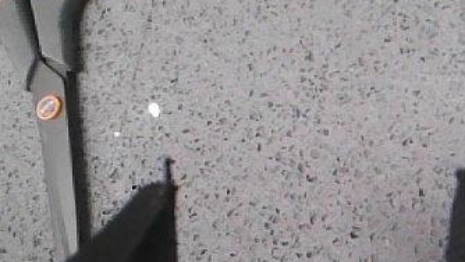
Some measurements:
the scissors near 34,14 forward distance from tips along the approach axis (meters): 0.193
side shift to align with the scissors near 34,14 (meters; positive means right): -0.123
